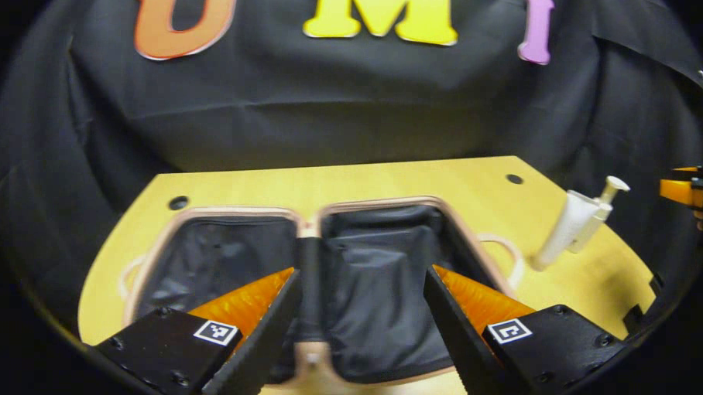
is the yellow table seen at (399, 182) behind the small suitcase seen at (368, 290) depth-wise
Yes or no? Yes.
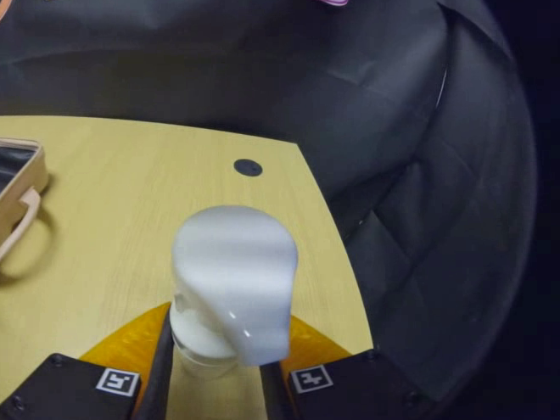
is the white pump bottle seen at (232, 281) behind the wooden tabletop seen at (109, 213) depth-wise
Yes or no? No.
